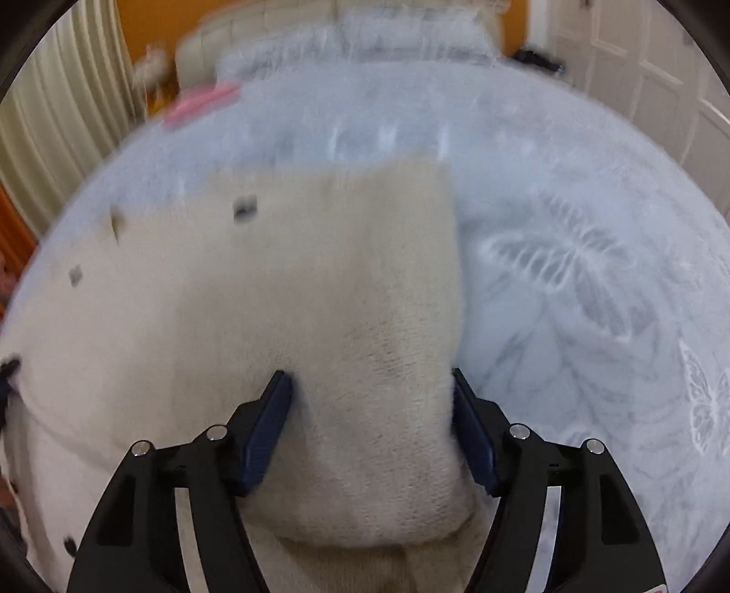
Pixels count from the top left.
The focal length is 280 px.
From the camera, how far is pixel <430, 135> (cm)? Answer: About 26.5 centimeters.
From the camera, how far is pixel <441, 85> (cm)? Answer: About 45.4 centimeters.
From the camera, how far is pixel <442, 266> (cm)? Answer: About 13.3 centimeters.
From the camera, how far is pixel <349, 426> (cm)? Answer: About 9.8 centimeters.
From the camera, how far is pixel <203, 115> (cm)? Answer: About 53.7 centimeters.
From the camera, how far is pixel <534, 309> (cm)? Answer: About 13.1 centimeters.
